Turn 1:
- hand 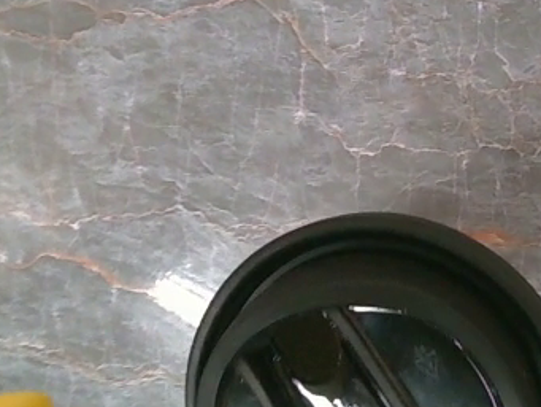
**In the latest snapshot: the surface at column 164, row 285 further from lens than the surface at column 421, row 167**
yes

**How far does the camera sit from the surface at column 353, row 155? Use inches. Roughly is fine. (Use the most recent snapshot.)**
Somewhere near 9 inches.

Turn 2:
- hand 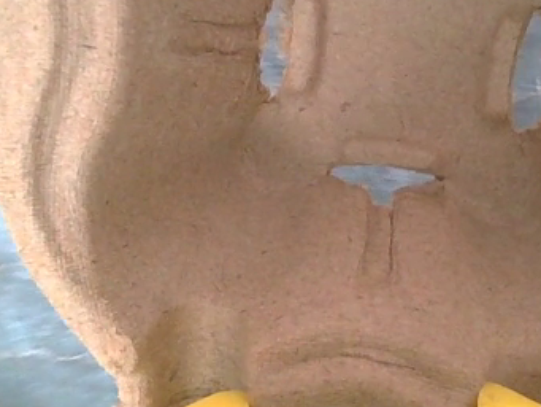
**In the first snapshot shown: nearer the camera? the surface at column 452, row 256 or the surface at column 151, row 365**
The surface at column 452, row 256 is closer.

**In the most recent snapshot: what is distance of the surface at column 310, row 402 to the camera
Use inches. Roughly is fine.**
Close to 3 inches.

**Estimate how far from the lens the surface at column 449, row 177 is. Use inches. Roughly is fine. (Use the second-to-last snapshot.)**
The camera is 8 inches from the surface at column 449, row 177.

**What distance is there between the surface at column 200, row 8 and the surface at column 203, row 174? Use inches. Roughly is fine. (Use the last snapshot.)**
Around 1 inch.

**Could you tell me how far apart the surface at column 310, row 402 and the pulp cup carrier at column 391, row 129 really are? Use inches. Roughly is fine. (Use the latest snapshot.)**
Roughly 2 inches.

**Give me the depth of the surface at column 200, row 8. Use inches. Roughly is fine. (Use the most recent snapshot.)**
Somewhere near 4 inches.

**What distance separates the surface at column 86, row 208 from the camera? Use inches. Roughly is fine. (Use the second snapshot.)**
3 inches.

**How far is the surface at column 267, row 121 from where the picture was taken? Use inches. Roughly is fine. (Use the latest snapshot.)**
5 inches.

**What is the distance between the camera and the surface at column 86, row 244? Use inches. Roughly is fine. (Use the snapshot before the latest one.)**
I'd say 11 inches.

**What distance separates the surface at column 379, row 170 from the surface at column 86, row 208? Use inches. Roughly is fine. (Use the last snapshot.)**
Somewhere around 2 inches.

